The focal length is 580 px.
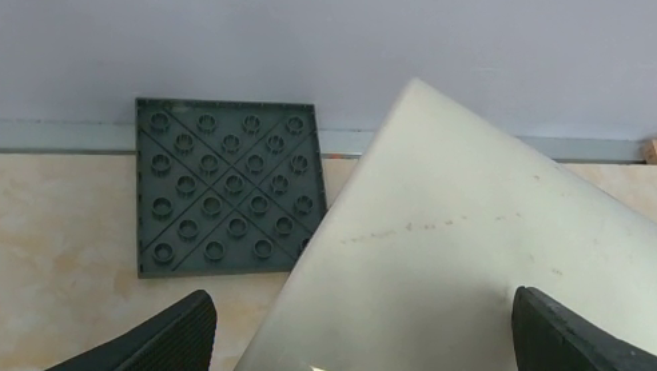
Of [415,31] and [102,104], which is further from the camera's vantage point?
[102,104]

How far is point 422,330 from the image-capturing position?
0.455ft

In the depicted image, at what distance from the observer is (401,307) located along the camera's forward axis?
140 mm

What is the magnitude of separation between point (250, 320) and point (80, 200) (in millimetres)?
136

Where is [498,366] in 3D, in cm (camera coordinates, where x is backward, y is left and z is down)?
(-13.9, -4.3, 4.5)

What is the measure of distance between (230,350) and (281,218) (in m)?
0.096

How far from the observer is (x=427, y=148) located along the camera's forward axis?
0.171 metres

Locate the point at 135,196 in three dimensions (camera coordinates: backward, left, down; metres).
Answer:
(-0.388, 0.126, 0.008)

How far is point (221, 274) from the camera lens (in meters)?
0.388

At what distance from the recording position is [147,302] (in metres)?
0.369

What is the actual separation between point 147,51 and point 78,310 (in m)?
0.166

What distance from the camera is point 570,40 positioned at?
1.339ft

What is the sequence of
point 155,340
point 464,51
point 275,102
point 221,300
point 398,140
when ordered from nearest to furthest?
point 155,340, point 398,140, point 221,300, point 464,51, point 275,102

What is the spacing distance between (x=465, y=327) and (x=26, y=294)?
1.004ft

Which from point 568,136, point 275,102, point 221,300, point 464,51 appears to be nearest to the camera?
point 221,300

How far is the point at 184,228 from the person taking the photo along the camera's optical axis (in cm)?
38.9

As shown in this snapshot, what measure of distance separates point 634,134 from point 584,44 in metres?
0.182

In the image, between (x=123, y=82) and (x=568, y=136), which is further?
(x=568, y=136)

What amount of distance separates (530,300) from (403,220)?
0.039 meters

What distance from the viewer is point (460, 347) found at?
13.8 centimetres

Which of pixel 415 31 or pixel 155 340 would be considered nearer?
pixel 155 340

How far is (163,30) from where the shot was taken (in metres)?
0.358

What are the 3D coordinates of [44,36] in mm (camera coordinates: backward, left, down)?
(-352, 165, -86)
